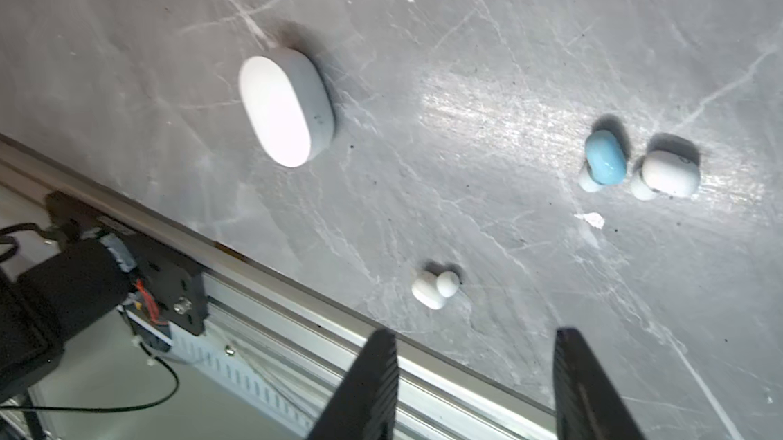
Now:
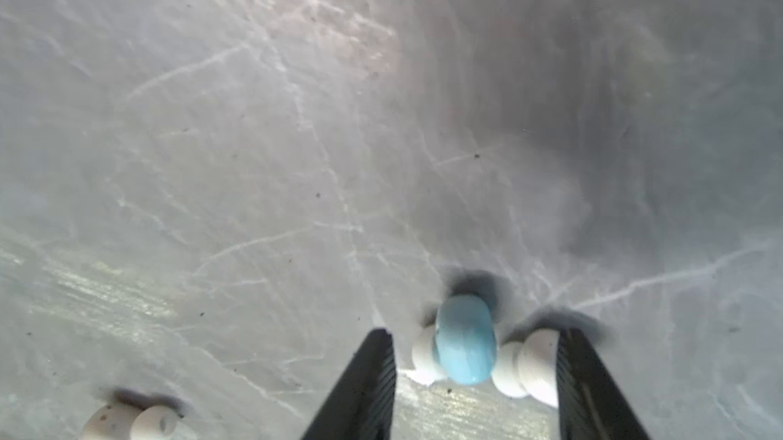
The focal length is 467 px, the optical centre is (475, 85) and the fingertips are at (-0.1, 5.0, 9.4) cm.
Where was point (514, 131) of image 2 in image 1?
[596, 15]
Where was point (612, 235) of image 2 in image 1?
[673, 67]
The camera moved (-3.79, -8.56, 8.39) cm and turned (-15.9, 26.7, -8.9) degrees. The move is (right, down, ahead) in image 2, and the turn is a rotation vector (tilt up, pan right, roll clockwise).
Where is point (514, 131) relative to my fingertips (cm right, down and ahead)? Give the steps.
Same point in image 1: (596, 15)
Lens distortion: small
Without the rotation = (596, 15) rotated by (15.9, -26.7, 8.9) degrees = (395, -123)
Parallax in y = -123 − 131 = -254 px
Pixels from centre = -123 − 85 = -208 px
Depth = (focal length × move down − pixels from centre × move ahead) ÷ parallax = (467 × (-8.56) − (-208) × 8.39) ÷ (-254) = (-3997.52 − (-1745.12)) ÷ (-254) = -2252.4 ÷ (-254) = 8.9 cm
Right of the camera = (x − centre x) × depth ÷ focal length = (514 − 475) × 8.9 ÷ 467 = 0.7 cm
Down from the camera = (y − centre y) × depth ÷ focal length = (131 − 85) × 8.9 ÷ 467 = 0.9 cm
From the fingertips = (right, down, depth) − fingertips = (0.7, 0.9, 8.9) − (-0.1, 5.0, 9.4) = (0.8, -4.1, -0.5) cm
Is that point where the fingertips would close? no
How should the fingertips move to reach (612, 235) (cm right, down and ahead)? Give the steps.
Same point in image 1: (673, 67)
Lens distortion: small
Without the rotation = (673, 67) rotated by (15.9, -26.7, 8.9) degrees = (458, -49)
Parallax in y = -49 − 235 = -284 px
Pixels from centre = -49 − 85 = -134 px
Depth = (focal length × move down − pixels from centre × move ahead) ÷ parallax = (467 × (-8.56) − (-134) × 8.39) ÷ (-284) = (-3997.52 − (-1124.26)) ÷ (-284) = -2873.26 ÷ (-284) = 10.1 cm
Right of the camera ≈ 3.0 cm
Down from the camera ≈ 3.0 cm
From the fingertips = (right, down, depth) − fingertips = (3.0, 3.0, 10.1) − (-0.1, 5.0, 9.4) = (3.1, -2.0, 0.7) cm
Is that point where the fingertips would close? maybe
